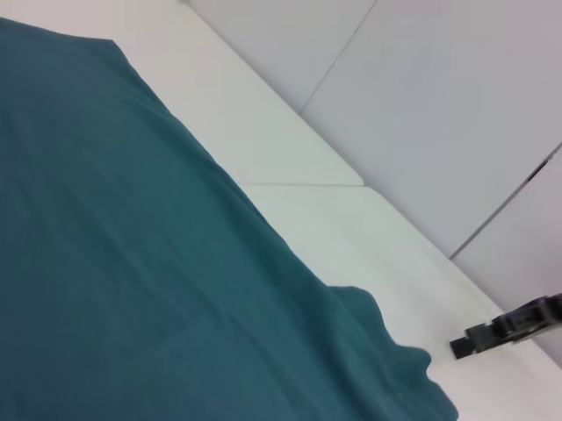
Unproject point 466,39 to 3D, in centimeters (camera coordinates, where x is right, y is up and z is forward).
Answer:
(29.5, 27.0, 83.2)

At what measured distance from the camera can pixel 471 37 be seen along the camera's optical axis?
2.718 feet

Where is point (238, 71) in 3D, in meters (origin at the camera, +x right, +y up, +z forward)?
(-0.068, 0.264, 0.988)

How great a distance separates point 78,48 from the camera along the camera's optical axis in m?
0.644

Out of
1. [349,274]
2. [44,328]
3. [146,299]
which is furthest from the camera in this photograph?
[349,274]

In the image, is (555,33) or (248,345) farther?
(555,33)

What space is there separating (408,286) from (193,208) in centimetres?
31.2

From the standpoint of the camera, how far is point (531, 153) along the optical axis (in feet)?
2.581

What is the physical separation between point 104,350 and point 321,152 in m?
0.637

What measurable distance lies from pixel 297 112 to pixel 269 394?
2.329 ft

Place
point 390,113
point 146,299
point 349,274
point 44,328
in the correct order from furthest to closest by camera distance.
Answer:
point 390,113, point 349,274, point 146,299, point 44,328

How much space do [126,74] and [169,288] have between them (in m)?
0.358

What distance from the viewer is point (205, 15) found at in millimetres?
1111

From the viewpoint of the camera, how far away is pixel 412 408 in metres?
0.463

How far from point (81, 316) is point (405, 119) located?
0.686 meters

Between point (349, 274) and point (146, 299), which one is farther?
point (349, 274)

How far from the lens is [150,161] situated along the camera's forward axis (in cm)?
54.4

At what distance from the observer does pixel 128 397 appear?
0.319 meters

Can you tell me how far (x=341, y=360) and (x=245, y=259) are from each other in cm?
12.8

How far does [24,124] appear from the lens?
1.541 feet

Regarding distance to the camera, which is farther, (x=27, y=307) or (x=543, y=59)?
(x=543, y=59)

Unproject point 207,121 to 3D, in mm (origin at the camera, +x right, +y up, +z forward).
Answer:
(-91, 126, 724)

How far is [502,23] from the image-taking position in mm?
802
